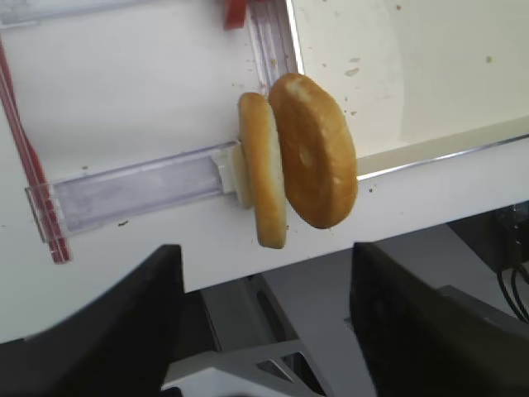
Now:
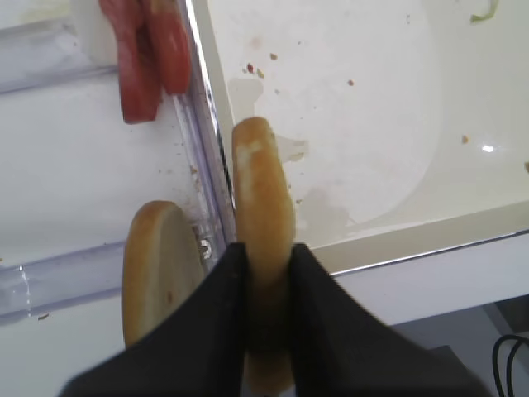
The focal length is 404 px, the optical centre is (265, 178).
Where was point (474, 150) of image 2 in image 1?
[495, 70]
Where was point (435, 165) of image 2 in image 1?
[464, 83]
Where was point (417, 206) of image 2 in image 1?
[450, 120]
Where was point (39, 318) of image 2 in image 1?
[119, 225]
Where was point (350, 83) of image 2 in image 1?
[398, 7]
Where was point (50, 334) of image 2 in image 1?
[129, 240]
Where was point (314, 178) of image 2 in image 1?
[366, 93]
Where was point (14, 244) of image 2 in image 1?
[100, 151]
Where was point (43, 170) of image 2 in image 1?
[130, 80]
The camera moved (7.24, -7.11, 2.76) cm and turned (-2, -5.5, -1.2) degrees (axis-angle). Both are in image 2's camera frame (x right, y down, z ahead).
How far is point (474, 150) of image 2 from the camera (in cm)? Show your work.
In image 1: (495, 70)
Lens distortion: small
With the camera's turn undone = (495, 70) rotated by (2, 5.5, 1.2) degrees = (555, 53)
Disparity in y = 53 - 150 = -97 px
Pixels from centre = 53 - 178 = -125 px
Depth = (focal length * move down - pixels from centre * move ahead) / disparity = (404 * (-7.11) - (-125) * 2.76) / (-97) = (-2872.44 - (-345)) / (-97) = -2527.44 / (-97) = 26.1 cm
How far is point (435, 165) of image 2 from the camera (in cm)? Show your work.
In image 1: (464, 83)
Lens distortion: small
With the camera's turn undone = (464, 83) rotated by (2, 5.5, 1.2) degrees = (519, 67)
Disparity in y = 67 - 165 = -98 px
Pixels from centre = 67 - 178 = -111 px
Depth = (focal length * move down - pixels from centre * move ahead) / disparity = (404 * (-7.11) - (-111) * 2.76) / (-98) = (-2872.44 - (-306.36)) / (-98) = -2566.08 / (-98) = 26.2 cm
